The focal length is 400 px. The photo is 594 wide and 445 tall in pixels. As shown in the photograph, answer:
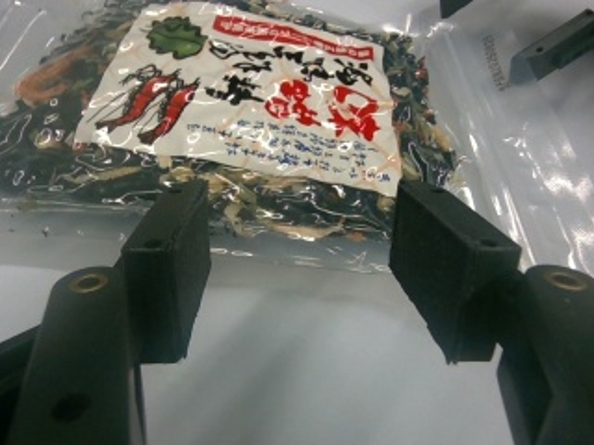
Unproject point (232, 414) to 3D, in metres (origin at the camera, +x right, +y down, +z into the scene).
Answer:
(-0.018, 0.054, 0.112)

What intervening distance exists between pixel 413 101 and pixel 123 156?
0.427ft

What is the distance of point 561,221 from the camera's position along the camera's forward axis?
0.190 meters

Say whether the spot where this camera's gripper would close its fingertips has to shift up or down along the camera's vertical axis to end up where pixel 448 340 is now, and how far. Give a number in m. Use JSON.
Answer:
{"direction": "down", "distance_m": 0.030}

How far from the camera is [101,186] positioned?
12.9cm

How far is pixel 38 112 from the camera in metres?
0.143

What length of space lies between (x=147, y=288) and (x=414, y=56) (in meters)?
0.200

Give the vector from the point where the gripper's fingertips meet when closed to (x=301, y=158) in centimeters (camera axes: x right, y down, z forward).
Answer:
(0.3, -1.9, 4.2)

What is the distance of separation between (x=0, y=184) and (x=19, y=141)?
1.7cm

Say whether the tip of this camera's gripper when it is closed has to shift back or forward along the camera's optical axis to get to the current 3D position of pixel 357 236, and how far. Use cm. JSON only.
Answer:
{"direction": "forward", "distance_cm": 3.2}

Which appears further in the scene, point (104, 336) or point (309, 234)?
point (309, 234)

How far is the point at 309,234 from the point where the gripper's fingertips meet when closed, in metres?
0.029

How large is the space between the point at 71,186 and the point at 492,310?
0.413 feet

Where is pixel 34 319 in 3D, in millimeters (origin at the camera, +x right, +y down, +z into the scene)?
(-77, 29, 114)

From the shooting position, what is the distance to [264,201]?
137mm

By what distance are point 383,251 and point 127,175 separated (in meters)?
0.094

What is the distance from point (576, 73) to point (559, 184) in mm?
123

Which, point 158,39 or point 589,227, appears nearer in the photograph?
point 158,39

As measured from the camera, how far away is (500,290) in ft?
0.264

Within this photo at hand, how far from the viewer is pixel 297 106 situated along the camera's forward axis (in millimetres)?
165

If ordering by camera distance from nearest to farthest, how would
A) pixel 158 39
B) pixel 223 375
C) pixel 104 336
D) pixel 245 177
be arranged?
pixel 104 336 → pixel 223 375 → pixel 245 177 → pixel 158 39

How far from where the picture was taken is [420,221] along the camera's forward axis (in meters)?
0.095

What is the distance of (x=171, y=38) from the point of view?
6.79 inches

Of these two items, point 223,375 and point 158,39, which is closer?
point 223,375

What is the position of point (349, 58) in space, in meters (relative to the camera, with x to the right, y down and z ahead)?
(0.025, -0.077, 0.191)

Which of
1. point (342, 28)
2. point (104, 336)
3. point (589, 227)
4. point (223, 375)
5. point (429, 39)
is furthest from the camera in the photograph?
point (429, 39)

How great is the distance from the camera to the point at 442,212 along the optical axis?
0.091 metres
